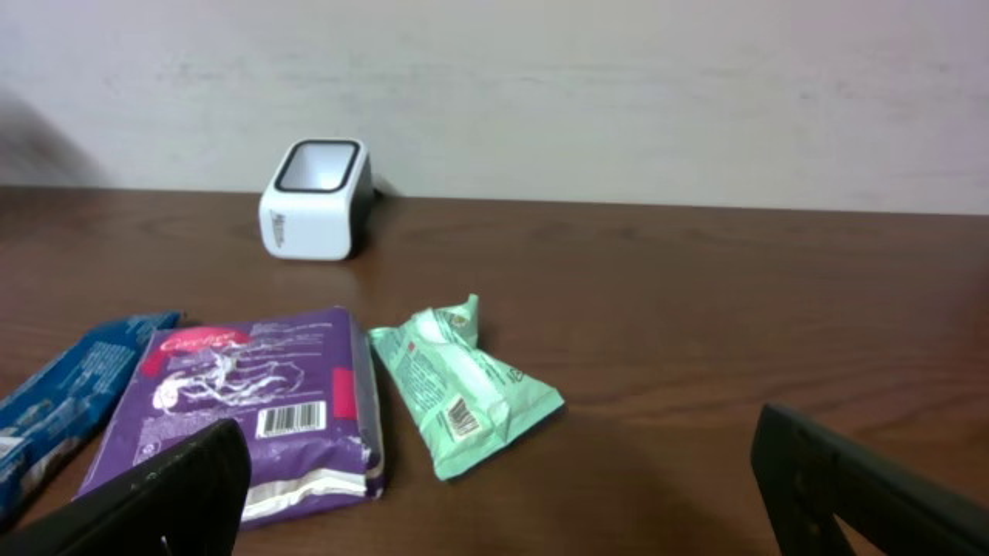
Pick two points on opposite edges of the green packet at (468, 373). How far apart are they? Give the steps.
Physical size ≈ 9.6 cm
Endpoints: (437, 310), (504, 447)
Size in the image = √((504 − 437)² + (447 − 310)²) = 153 px
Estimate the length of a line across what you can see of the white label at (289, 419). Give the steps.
Physical size ≈ 3.2 cm
Endpoints: (258, 424), (325, 414)
Size in the image = √((325 − 258)² + (424 − 414)²) = 68 px
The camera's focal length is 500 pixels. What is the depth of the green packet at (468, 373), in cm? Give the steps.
Depth = focal length × physical size ÷ size in the image = 500 × 9.6 ÷ 153 = 31.4 cm
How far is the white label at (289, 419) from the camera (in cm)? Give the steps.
Depth = focal length × physical size ÷ size in the image = 500 × 3.2 ÷ 68 = 23.5 cm
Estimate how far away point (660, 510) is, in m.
0.261
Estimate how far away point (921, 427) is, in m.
0.306
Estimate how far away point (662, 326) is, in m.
0.395
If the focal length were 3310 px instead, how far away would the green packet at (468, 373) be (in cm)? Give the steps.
Depth = focal length × physical size ÷ size in the image = 3310 × 9.6 ÷ 153 = 207.7 cm
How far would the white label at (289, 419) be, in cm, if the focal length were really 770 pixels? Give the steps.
Depth = focal length × physical size ÷ size in the image = 770 × 3.2 ÷ 68 = 36.2 cm
